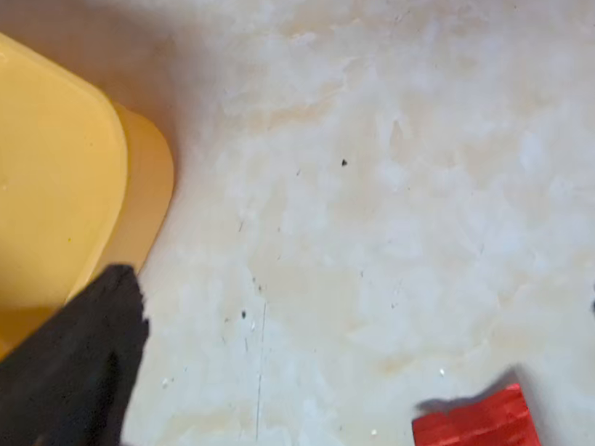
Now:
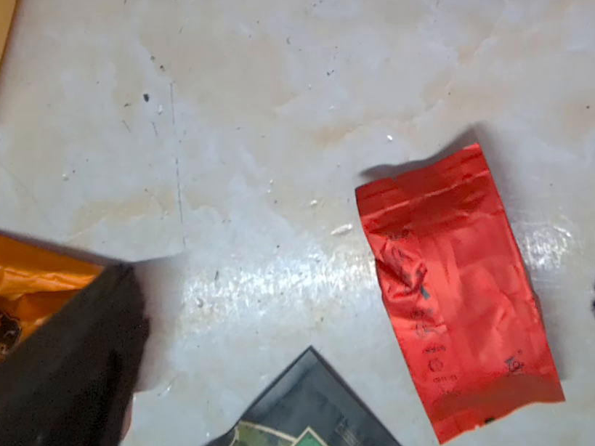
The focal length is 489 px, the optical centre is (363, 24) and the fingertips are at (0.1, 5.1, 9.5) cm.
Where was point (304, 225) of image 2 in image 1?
out of view
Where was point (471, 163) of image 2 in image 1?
[512, 404]
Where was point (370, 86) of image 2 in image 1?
[427, 321]
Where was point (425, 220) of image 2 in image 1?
out of view
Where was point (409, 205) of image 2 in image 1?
[459, 441]
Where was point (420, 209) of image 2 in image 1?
out of view
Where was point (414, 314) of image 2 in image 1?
out of view
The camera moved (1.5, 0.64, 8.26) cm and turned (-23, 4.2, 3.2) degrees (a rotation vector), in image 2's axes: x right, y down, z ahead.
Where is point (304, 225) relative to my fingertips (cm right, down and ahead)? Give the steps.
Same point in image 1: out of view, so can't triangulate
Estimated depth ≈ 21.1 cm
Right of the camera ≈ -2.6 cm
Down from the camera ≈ 8.1 cm
From the fingertips = (right, down, depth) - fingertips = (-2.6, 8.1, 21.1) - (0.1, 5.1, 9.5) = (-2.7, 3.0, 11.6) cm
Is that point where the fingertips would close? no
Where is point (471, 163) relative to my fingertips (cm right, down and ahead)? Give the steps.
Same point in image 1: (512, 404)
Lens distortion: small, but non-square pixels can throw off triangulation
Estimated depth ≈ 19.3 cm
Right of the camera ≈ 4.2 cm
Down from the camera ≈ 5.1 cm
From the fingertips = (right, down, depth) - fingertips = (4.2, 5.1, 19.3) - (0.1, 5.1, 9.5) = (4.1, 0.0, 9.8) cm
Is that point where the fingertips would close? no
